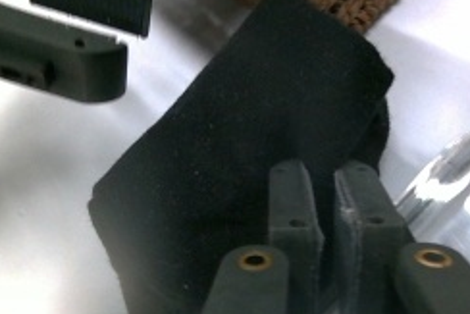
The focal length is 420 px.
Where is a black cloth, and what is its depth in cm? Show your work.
Location: (282, 101)
Edge pixels: (127, 305), (365, 42)
Size in the image = sqrt((365 - 127)^2 + (305 - 42)^2) = 355 px
Actual size ≈ 8.2 cm
Depth = focal length * actual size / size in the image = 420 * 8.2 / 355 = 9.7 cm
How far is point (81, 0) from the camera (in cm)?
13.5
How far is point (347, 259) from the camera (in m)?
0.077
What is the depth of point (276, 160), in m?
0.097
